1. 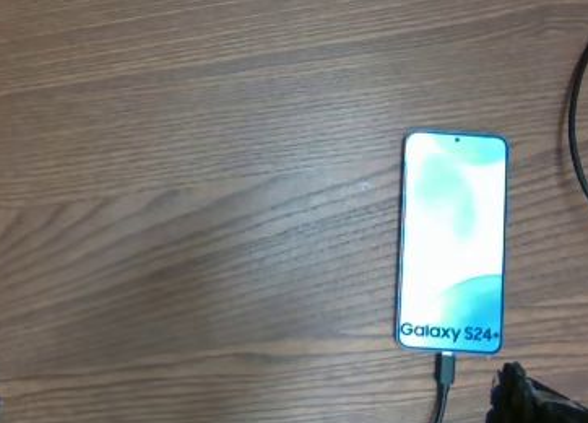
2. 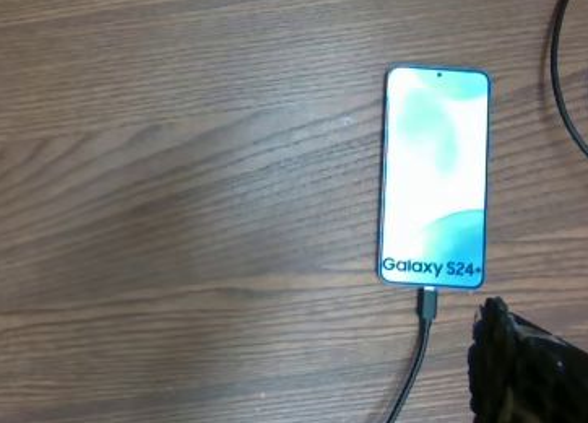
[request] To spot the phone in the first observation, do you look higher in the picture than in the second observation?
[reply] No
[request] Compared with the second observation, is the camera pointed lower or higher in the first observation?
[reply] Higher
